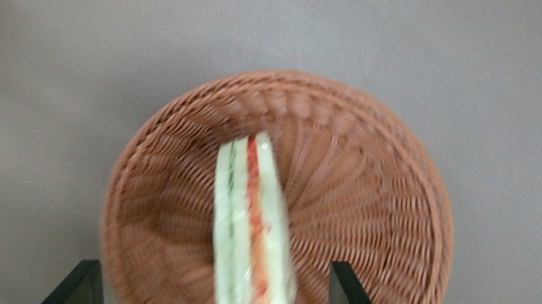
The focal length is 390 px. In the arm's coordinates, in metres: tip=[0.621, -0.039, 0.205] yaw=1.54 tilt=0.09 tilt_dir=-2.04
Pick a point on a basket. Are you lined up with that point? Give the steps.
Basket: pixel (364, 188)
Where the gripper would land: (244, 188)
Gap right in the image ≈ 0.103 m
Gap up in the image ≈ -0.014 m
Image right, in the arm's axes = (cos(yaw), sin(yaw)) = (cos(1.54), sin(1.54)) = (0.031, 1.000)
Image up, in the arm's axes = (-sin(yaw), cos(yaw)) = (-1.000, 0.031)
Move = gap right * image right + gap up * image up = 0.103 * (0.031, 1.000) + (-0.014) * (-1.000, 0.031) = (0.017, 0.103) m
Goal = tip + move = (0.621, -0.039) + (0.017, 0.103) = (0.638, 0.064) m
Distance to move = sqrt(0.017^2 + 0.103^2) = 0.104 m
Lined up (within 0.02 m)? 0.104 >= 0.02, so no
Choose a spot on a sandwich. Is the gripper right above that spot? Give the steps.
Sandwich: pixel (251, 232)
Where the gripper would land: (244, 188)
Gap right in the image ≈ 0.006 m
Gap up in the image ≈ -0.028 m
Image right, in the arm's axes = (cos(yaw), sin(yaw)) = (cos(1.54), sin(1.54)) = (0.031, 1.000)
Image up, in the arm's axes = (-sin(yaw), cos(yaw)) = (-1.000, 0.031)
Move = gap right * image right + gap up * image up = 0.006 * (0.031, 1.000) + (-0.028) * (-1.000, 0.031) = (0.028, 0.005) m
Goal = tip + move = (0.621, -0.039) + (0.028, 0.005) = (0.649, -0.034) m
Distance to move = sqrt(0.028^2 + 0.005^2) = 0.028 m
Lined up (within 0.02 m)? 0.028 >= 0.02, so no
